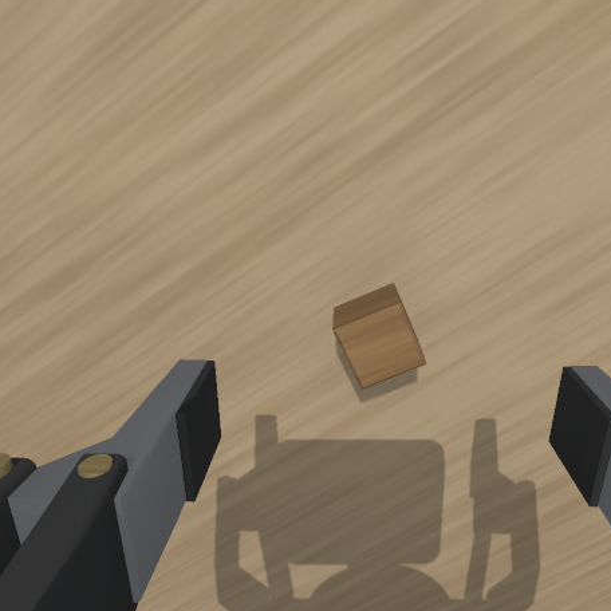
closest to fingertips? the block at (377, 336) / the point at (27, 358)
Options: the block at (377, 336) | the point at (27, 358)
Answer: the block at (377, 336)
